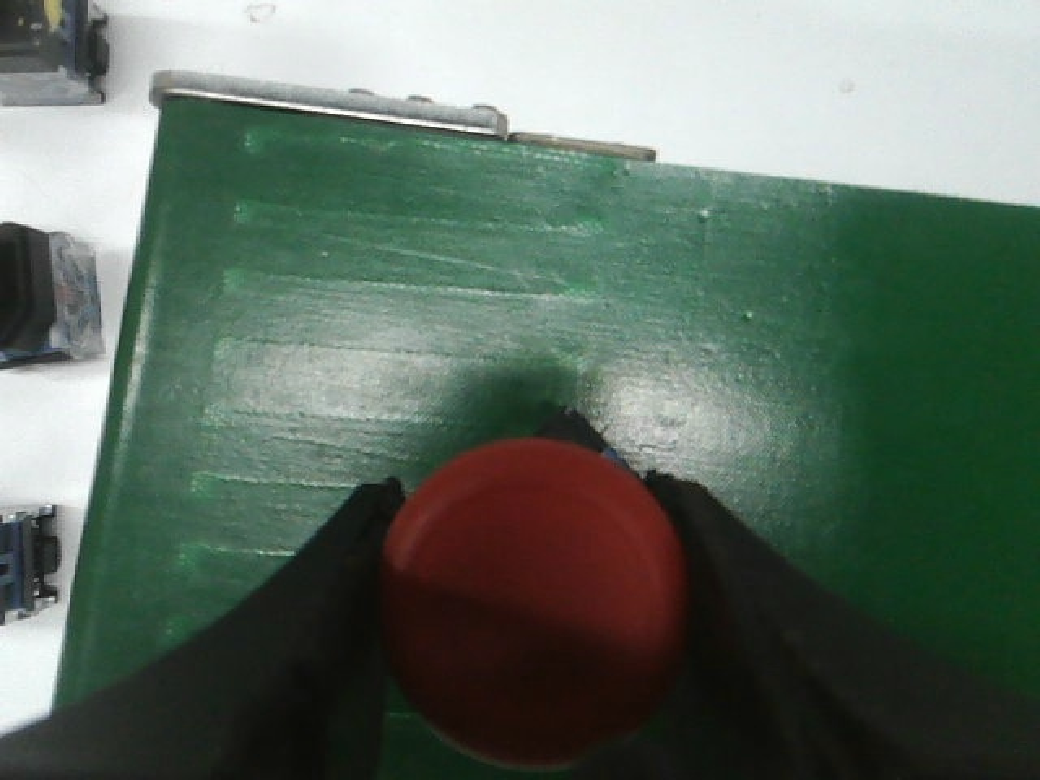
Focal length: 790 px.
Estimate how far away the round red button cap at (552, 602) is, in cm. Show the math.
Real size ≈ 3.8 cm
Edge pixels: (382, 602), (686, 602)
Apparent size = 686 - 382 = 304 px
Depth = focal length × real size / apparent size = 790 × 3.8 / 304 = 9.9 cm
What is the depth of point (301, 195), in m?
0.172
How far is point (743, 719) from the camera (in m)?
0.084
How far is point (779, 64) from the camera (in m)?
0.245
